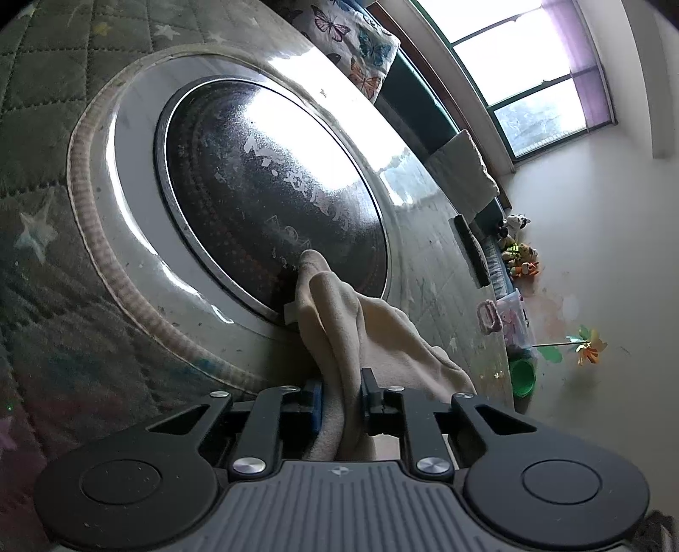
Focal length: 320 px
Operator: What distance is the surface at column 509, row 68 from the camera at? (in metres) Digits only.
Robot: 1.810
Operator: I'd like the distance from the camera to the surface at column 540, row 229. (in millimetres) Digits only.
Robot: 2140
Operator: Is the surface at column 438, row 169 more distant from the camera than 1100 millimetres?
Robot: yep
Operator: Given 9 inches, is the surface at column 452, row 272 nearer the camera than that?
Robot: nope
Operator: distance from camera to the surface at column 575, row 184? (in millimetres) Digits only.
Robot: 2017
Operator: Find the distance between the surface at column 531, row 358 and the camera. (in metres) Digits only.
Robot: 1.709
